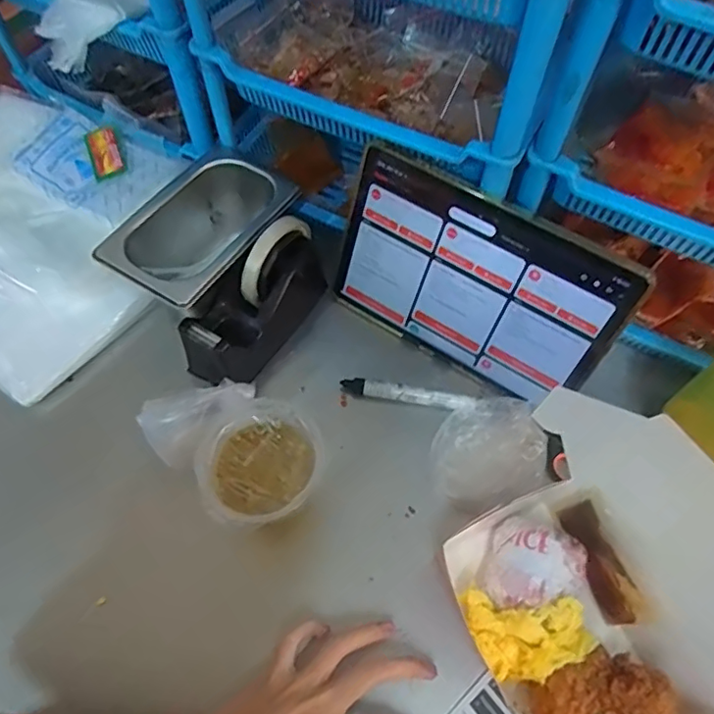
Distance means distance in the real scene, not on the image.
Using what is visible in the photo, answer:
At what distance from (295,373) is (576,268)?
0.932 feet

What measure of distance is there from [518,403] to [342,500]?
18.1 cm

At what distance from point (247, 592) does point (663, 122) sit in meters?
0.520

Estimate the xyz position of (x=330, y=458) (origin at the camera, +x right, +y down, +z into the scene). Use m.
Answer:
(-0.024, 0.092, 0.500)

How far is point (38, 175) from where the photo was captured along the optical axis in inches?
23.74

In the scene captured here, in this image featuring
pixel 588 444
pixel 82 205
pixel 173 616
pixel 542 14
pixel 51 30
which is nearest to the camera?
pixel 542 14

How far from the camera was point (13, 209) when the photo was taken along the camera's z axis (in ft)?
1.875

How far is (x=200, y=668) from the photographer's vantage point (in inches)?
17.61

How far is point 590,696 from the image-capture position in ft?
1.212

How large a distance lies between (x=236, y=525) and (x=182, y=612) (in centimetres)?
8.0

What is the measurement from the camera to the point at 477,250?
18.35 inches

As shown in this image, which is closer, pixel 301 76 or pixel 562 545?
pixel 562 545

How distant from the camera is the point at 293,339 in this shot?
0.558 meters

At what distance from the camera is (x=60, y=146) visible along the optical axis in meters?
0.623

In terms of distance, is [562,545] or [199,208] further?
[199,208]

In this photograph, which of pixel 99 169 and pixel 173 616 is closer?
pixel 173 616

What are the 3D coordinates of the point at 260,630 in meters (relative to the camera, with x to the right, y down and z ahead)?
(-0.081, 0.229, 0.462)

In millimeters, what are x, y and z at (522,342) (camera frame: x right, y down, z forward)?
(148, -13, 493)

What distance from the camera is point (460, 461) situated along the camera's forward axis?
492mm

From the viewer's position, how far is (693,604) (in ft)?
1.197

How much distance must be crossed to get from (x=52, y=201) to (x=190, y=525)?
1.242 ft

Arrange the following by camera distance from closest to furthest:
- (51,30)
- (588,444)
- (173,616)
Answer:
(588,444) < (173,616) < (51,30)

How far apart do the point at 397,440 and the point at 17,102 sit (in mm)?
592
